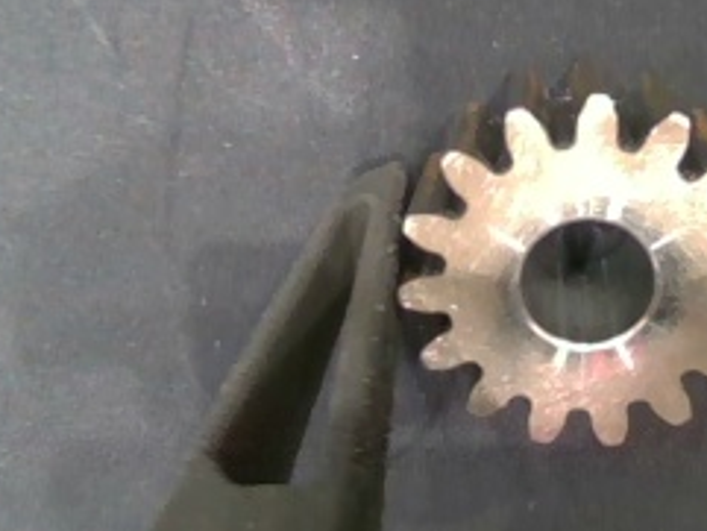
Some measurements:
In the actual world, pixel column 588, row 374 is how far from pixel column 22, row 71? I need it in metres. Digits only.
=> 0.084
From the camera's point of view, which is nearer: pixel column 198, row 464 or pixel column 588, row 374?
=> pixel column 198, row 464
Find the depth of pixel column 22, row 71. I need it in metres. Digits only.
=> 0.132
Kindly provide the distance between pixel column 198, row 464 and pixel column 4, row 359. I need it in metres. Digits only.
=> 0.080
